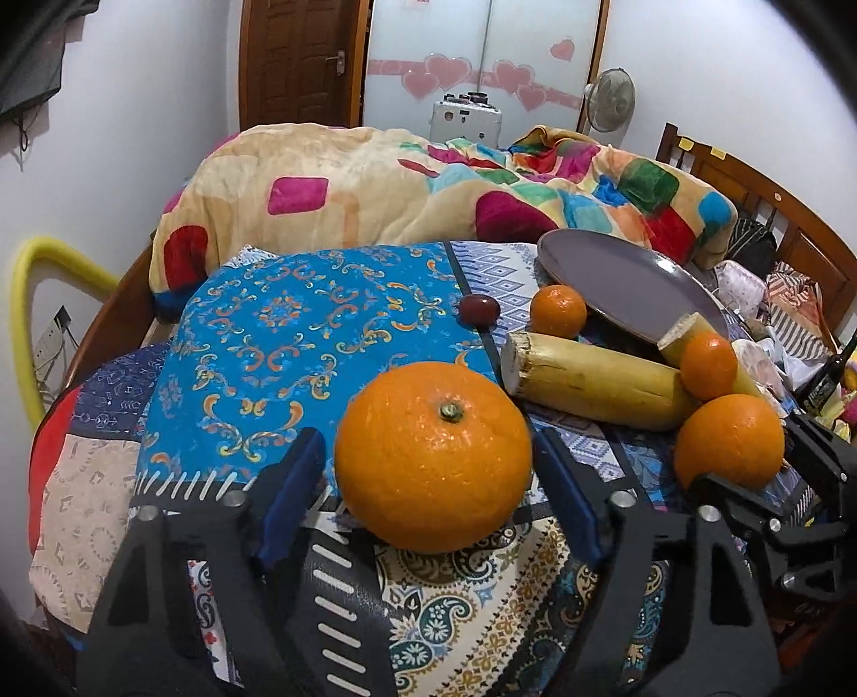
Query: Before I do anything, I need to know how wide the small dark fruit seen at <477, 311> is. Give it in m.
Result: 0.026 metres
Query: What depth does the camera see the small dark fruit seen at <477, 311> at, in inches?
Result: 7.9 inches
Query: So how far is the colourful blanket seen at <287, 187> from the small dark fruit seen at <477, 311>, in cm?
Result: 40.8 centimetres
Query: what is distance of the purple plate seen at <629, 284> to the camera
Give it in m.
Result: 0.261 metres
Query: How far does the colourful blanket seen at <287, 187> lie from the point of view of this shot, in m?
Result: 0.433 metres
